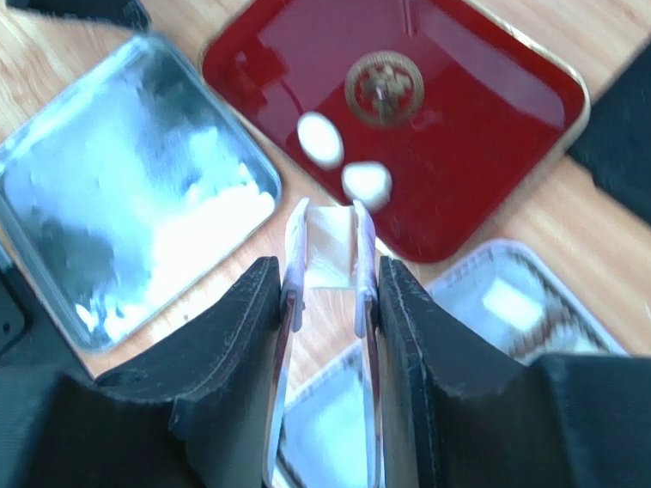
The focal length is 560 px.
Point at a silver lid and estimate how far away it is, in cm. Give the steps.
Location: (118, 184)
Endpoints: (27, 271), (227, 106)
Span in pixels = sqrt((227 - 27)^2 + (271 - 106)^2) = 259 px
Real span: about 19.3 cm
Depth = focal length * real span / span in pixels = 560 * 19.3 / 259 = 41.7 cm
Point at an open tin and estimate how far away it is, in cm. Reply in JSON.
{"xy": [519, 300], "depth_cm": 32.5}
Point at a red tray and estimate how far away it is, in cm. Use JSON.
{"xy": [479, 144], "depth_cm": 37.1}
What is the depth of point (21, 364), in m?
0.393
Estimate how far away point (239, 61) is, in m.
0.419
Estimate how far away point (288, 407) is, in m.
0.322
